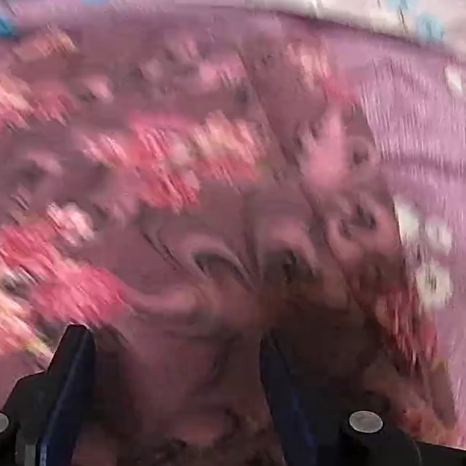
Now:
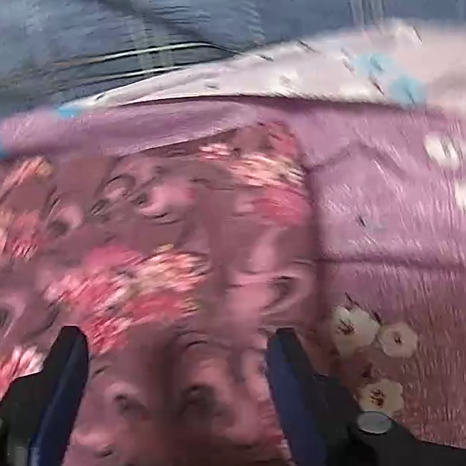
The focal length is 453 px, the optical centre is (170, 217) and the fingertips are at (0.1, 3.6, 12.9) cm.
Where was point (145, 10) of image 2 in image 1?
out of view
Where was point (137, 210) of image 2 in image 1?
[184, 82]
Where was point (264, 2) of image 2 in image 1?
out of view
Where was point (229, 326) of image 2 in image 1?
[307, 189]
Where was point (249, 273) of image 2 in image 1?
[320, 143]
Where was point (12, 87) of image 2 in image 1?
out of view
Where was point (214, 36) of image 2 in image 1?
out of view
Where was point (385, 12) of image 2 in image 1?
out of view
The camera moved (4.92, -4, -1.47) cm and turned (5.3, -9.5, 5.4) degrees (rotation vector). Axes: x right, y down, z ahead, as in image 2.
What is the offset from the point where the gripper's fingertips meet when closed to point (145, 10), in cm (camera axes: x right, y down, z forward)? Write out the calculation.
Match in image 1: out of view, so can't triangulate
Estimated depth ≈ 27.3 cm
Right of the camera ≈ -1.6 cm
Down from the camera ≈ -13.5 cm
From the fingertips = (right, down, depth) − fingertips = (-1.6, -13.5, 27.3) − (0.1, 3.6, 12.9) = (-1.7, -17.1, 14.4) cm
Is that point where the fingertips would close? no
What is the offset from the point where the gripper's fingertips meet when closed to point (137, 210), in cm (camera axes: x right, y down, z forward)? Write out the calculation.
Match in image 1: (184, 82)
Lens distortion: small
With the camera's turn undone = (184, 82) rotated by (-5.3, 9.5, -5.4) degrees = (248, 120)
Disparity in x = 248 − 137 = 111 px
Pixels from centre = 248 − 170 = 78 px
Depth = (focal length × move right − pixels from centre × move ahead) ÷ disparity = (453 × 4.92 − 78 × (-1.47)) ÷ 111 = (2228.76 − (-114.66)) ÷ 111 = 2343.42 ÷ 111 = 21.1 cm
Right of the camera = (x − centre x) × depth ÷ focal length = (137 − 170) × 21.1 ÷ 453 = -1.5 cm
Down from the camera = (y − centre y) × depth ÷ focal length = (210 − 217) × 21.1 ÷ 453 = -0.3 cm
From the fingertips = (right, down, depth) − fingertips = (-1.5, -0.3, 21.1) − (0.1, 3.6, 12.9) = (-1.6, -3.9, 8.2) cm
Is that point where the fingertips would close? no
